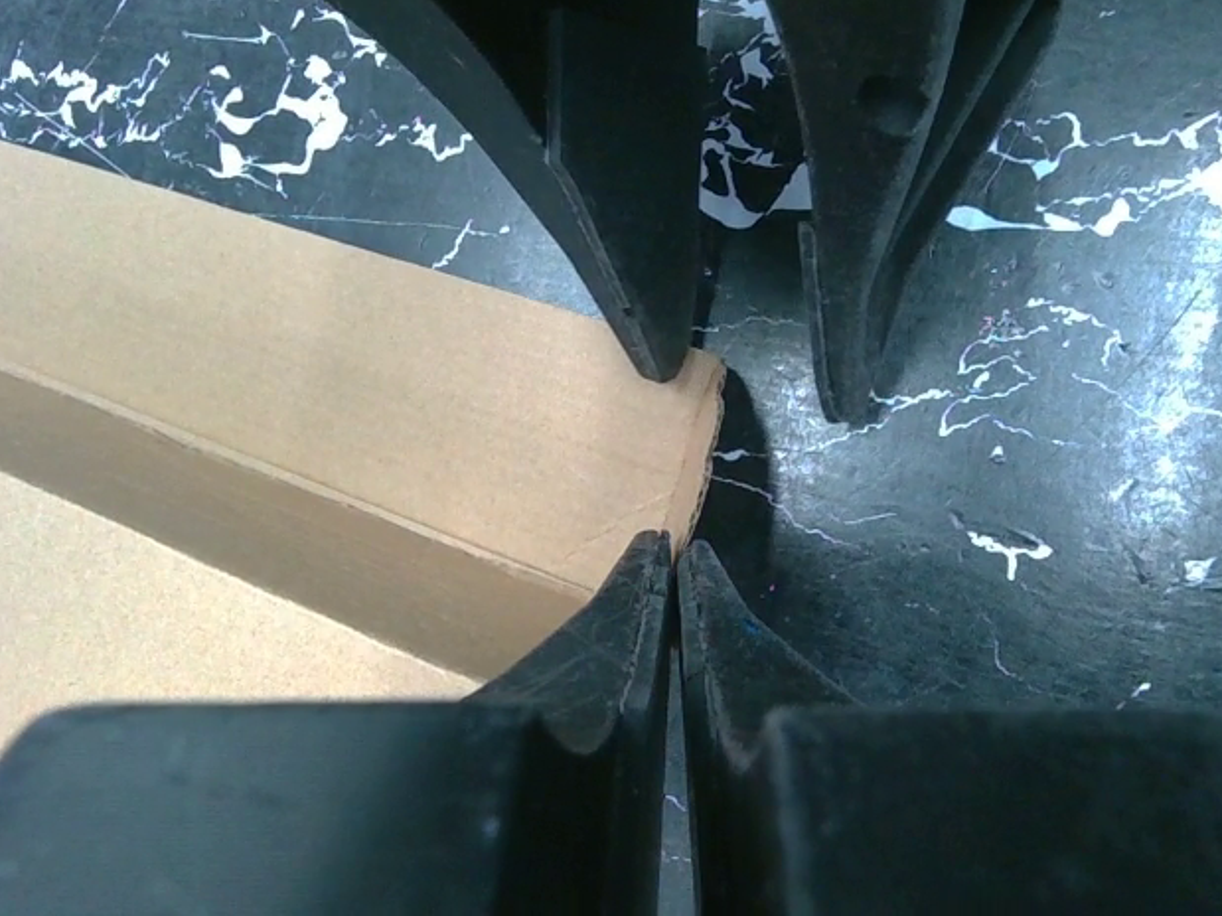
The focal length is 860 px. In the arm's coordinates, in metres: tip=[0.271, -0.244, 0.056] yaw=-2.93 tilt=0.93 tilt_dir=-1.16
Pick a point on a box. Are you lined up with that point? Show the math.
Box: pixel (269, 466)
Going straight down, the gripper lands at: (722, 536)
Gap right in the picture ≈ -0.114 m
Gap up in the picture ≈ 0.015 m
Picture right, in the arm's axes = (cos(yaw), sin(yaw)) = (cos(-2.93), sin(-2.93)) = (-0.978, -0.210)
Picture up, in the arm's axes = (-sin(yaw), cos(yaw)) = (0.210, -0.978)
Move = gap right × picture right + gap up × picture up = -0.114 × (-0.978, -0.210) + 0.015 × (0.210, -0.978) = (0.115, 0.009) m
Goal = tip + move = (0.271, -0.244) + (0.115, 0.009) = (0.386, -0.235) m
Length of the move = √(0.115² + 0.009²) = 0.115 m
Lined up (within 0.02 m)? 0.115 ≥ 0.02, so no
